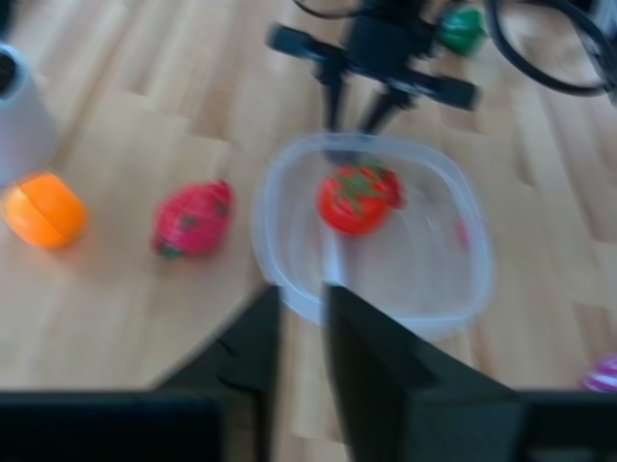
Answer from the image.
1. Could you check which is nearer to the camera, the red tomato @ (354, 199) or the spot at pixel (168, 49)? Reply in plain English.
Of the spot at pixel (168, 49) and the red tomato @ (354, 199), the one nearer the lens is the red tomato @ (354, 199).
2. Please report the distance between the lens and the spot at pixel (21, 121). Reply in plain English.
The camera is separated from the spot at pixel (21, 121) by 30.5 cm.
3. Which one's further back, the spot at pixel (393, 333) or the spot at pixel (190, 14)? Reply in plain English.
Of the spot at pixel (393, 333) and the spot at pixel (190, 14), the more distant from the viewpoint is the spot at pixel (190, 14).
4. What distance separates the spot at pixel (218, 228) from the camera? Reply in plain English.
The spot at pixel (218, 228) is at a depth of 31.0 cm.
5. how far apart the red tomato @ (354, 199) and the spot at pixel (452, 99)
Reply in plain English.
In the real scene, the red tomato @ (354, 199) and the spot at pixel (452, 99) are separated by 12.8 cm, point to point.
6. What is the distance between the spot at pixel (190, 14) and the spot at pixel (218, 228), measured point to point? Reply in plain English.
The Euclidean distance from the spot at pixel (190, 14) to the spot at pixel (218, 228) measures 32.8 cm.
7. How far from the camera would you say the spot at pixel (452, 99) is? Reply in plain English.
The estimated depth of the spot at pixel (452, 99) from the camera is 37.3 cm.
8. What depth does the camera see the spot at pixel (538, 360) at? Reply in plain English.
The spot at pixel (538, 360) lies at roughly 33.3 cm from the camera.
